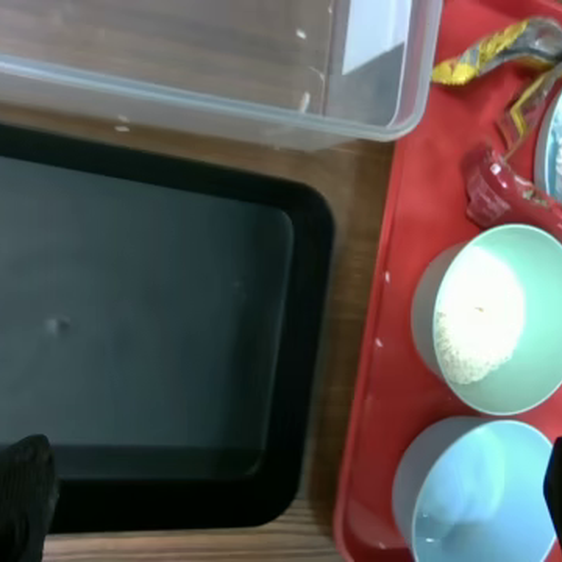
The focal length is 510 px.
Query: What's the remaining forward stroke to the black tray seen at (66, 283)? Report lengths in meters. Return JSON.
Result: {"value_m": 0.168}
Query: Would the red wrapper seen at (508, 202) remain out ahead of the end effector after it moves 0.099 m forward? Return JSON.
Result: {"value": true}
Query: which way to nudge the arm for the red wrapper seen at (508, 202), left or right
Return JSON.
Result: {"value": "right"}
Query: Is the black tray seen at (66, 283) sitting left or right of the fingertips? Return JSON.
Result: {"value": "left"}
